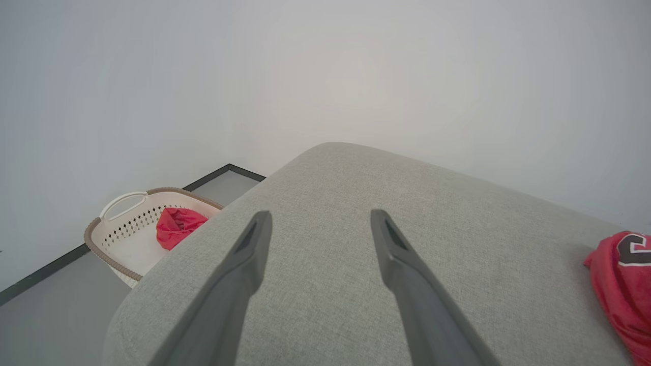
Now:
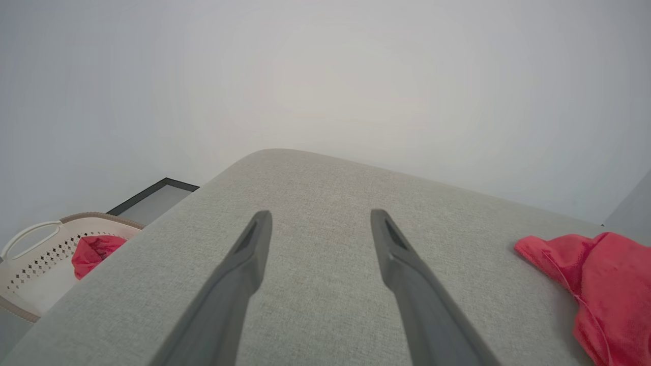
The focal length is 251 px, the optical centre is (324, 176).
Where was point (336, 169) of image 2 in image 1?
[401, 164]
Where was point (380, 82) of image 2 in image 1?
[446, 83]
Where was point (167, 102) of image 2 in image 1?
[237, 95]
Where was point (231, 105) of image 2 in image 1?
[295, 99]
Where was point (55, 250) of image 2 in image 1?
[140, 217]
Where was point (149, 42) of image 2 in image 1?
[227, 39]
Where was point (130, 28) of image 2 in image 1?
[212, 26]
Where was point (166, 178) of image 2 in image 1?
[229, 164]
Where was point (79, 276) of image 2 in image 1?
[161, 241]
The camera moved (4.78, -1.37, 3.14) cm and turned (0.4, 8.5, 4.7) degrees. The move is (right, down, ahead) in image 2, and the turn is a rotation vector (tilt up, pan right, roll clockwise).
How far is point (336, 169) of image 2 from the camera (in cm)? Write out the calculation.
Match in image 1: (401, 164)
Lens distortion: small
Corrected for the turn = (401, 164) rotated by (-0.4, -8.5, -4.7) degrees = (361, 162)
Disparity in x = 361 − 336 = 25 px
Pixels from centre = 361 − 324 = 37 px
Depth = (focal length × move right − pixels from centre × move ahead) / disparity = (251 × 4.78 − 37 × 3.14) / 25 = (1199.78 − 116.18) / 25 = 1083.6 / 25 = 43.3 cm
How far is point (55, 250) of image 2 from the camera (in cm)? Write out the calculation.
Match in image 1: (140, 217)
Lens distortion: too large to triangulate
Estimated depth ≈ 49.9 cm
